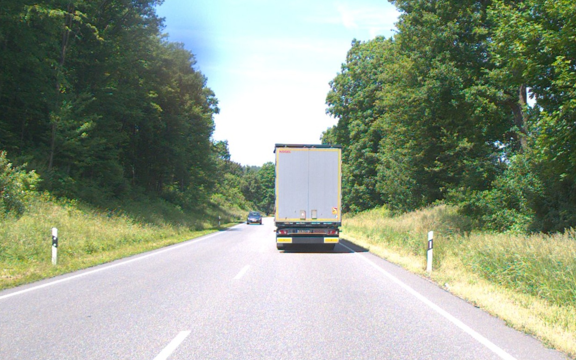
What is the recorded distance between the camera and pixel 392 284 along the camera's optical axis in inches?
633

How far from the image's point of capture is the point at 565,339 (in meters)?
8.72

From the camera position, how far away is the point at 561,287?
43.9 ft

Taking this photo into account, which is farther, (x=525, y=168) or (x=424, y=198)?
(x=424, y=198)

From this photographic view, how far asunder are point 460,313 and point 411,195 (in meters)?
40.3

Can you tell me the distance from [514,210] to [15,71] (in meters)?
35.1

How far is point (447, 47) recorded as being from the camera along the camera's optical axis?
28.7m

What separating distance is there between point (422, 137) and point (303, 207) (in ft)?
78.1

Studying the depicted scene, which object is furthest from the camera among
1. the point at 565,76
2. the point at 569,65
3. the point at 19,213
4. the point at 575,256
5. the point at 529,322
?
the point at 19,213

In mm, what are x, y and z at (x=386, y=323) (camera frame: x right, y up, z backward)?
(1389, -1923, -10416)

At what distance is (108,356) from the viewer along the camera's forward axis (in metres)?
7.90

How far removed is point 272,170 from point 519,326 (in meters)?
18.3

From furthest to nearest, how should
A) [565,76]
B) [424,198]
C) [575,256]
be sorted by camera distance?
1. [424,198]
2. [565,76]
3. [575,256]

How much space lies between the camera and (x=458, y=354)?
8.14 metres

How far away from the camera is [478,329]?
988 centimetres

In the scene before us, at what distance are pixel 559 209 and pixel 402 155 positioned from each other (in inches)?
1221

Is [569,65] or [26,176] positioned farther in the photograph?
[26,176]

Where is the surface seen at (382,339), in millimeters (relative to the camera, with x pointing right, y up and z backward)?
(1158, -1868, -9141)

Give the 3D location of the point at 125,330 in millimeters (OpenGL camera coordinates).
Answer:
(-2112, -1864, -9801)

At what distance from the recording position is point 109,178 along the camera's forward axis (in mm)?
59789

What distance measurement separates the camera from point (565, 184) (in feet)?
69.7

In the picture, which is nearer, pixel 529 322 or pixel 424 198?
pixel 529 322

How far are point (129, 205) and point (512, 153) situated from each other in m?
39.3
